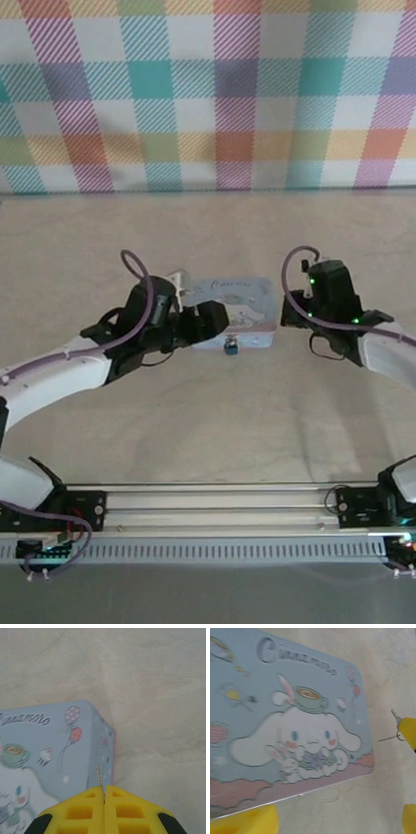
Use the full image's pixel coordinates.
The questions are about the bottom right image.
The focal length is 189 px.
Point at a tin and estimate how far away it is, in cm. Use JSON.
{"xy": [245, 690], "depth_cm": 12.8}
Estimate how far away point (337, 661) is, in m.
0.199
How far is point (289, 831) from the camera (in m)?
0.212
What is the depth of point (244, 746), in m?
0.122
